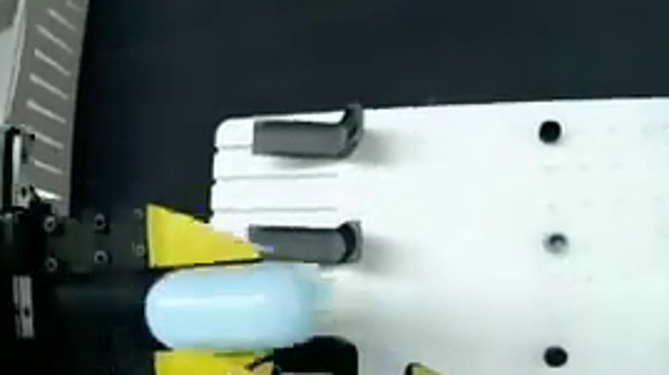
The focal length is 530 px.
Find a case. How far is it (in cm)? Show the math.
Pixel: (239, 306)
Opposite edges: (235, 266), (235, 351)
Size in the image = 351 - 266 = 85 px
Real size ~ 2.2 cm
Depth = focal length * real size / size in the image = 530 * 2.2 / 85 = 13.7 cm
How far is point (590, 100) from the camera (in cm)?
27.2
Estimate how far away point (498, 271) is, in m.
0.27
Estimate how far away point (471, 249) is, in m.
0.27
